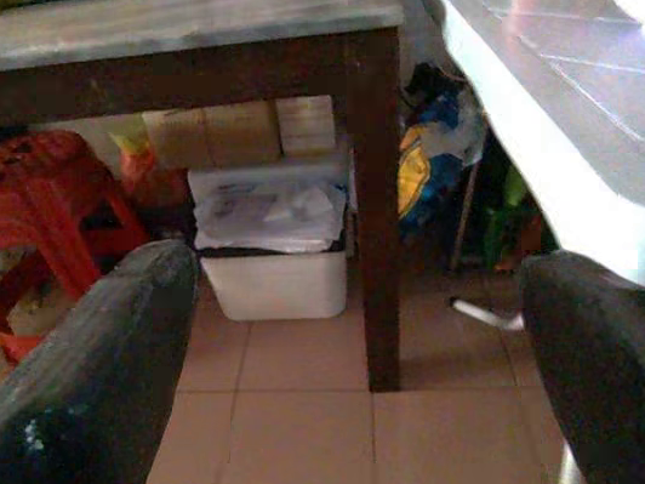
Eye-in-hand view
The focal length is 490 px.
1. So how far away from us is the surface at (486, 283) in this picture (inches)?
45.7 in
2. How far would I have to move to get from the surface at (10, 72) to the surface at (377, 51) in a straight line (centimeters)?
42.7 cm
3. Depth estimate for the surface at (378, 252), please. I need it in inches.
28.9 in
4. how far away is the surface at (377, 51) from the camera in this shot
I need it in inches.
21.1 in
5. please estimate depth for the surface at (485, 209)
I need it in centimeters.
101.2 cm
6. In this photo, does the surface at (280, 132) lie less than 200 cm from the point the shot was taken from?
yes
